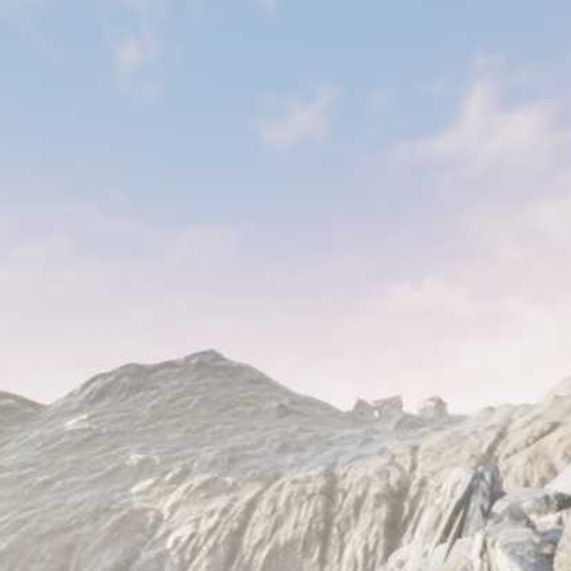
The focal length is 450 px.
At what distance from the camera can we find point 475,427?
186ft

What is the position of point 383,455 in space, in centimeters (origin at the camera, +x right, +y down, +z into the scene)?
(1323, 2329, 5801)

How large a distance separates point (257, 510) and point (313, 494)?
20.8 ft

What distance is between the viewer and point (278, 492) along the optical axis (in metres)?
49.9

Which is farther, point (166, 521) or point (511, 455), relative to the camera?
point (166, 521)

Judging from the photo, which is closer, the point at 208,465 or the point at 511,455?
the point at 511,455

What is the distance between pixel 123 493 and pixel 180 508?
11.8 metres

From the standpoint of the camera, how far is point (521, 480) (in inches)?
1359

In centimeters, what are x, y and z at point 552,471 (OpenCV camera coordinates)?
(2144, 1508, 3401)

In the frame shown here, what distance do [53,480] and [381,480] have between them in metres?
50.4

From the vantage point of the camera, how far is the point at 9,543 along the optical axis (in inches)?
1838

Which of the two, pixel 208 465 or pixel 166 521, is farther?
pixel 208 465

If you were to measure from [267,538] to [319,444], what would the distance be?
33484 mm

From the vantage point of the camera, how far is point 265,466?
2482 inches

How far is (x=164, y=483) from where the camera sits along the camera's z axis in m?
62.0

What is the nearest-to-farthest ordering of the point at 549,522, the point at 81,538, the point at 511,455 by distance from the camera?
1. the point at 549,522
2. the point at 511,455
3. the point at 81,538

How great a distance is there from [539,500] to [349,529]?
69.8ft

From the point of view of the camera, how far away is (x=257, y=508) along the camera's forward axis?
47357mm

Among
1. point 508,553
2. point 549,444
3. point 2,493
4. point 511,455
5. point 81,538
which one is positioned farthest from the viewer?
point 2,493

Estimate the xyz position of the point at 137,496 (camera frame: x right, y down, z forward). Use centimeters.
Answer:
(-1979, 2863, 5825)

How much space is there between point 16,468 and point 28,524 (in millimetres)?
26157

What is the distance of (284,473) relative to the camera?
59296 millimetres

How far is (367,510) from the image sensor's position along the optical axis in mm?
40831
